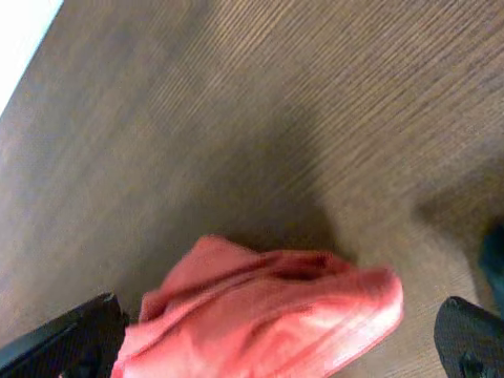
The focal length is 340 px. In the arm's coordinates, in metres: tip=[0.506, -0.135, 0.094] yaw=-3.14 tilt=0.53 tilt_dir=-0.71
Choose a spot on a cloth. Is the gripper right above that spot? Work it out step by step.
Cloth: pixel (278, 313)
Where the gripper would land: (355, 237)
Error right in the image ≈ -0.017 m
Error up in the image ≈ -0.020 m
Image right, in the arm's axes = (cos(yaw), sin(yaw)) = (cos(-3.14), sin(-3.14)) = (-1.000, -0.002)
Image up, in the arm's axes = (-sin(yaw), cos(yaw)) = (0.002, -1.000)
Move = error right · image right + error up · image up = -0.017 · (-1.000, -0.002) + (-0.020) · (0.002, -1.000) = (0.017, 0.020) m
Goal = tip + move = (0.506, -0.135) + (0.017, 0.020) = (0.523, -0.115) m
Length of the move = √(0.017² + 0.020²) = 0.026 m
Lined up (within 0.02 m)? 0.026 ≥ 0.02, so no
